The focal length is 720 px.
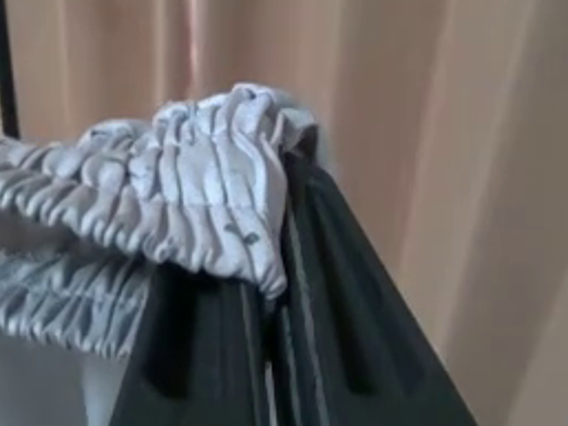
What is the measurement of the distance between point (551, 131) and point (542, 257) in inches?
6.20

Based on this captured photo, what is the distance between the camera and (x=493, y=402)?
0.961m

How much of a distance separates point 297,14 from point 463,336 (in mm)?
436

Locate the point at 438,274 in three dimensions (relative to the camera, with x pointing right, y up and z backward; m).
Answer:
(0.181, -0.073, -0.868)

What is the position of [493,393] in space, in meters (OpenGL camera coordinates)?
(0.268, -0.233, -0.954)

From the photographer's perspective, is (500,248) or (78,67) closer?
(500,248)

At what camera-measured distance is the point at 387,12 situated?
76.9cm

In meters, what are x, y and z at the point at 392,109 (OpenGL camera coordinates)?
(0.122, 0.118, -0.830)

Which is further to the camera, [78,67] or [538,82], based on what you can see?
[78,67]

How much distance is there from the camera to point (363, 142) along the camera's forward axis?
858 mm

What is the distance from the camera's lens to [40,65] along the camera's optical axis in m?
1.041

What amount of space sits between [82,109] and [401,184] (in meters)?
0.506

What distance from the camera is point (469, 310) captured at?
0.875 m

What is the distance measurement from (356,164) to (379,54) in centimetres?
14.0

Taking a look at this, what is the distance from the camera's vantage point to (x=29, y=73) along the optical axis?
1049 millimetres

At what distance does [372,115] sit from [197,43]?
241 mm

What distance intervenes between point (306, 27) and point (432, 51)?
0.139 m

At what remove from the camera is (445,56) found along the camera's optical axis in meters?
0.764

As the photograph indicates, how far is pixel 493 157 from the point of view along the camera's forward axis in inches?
29.65

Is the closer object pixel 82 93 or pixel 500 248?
pixel 500 248

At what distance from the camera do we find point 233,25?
87.0 cm
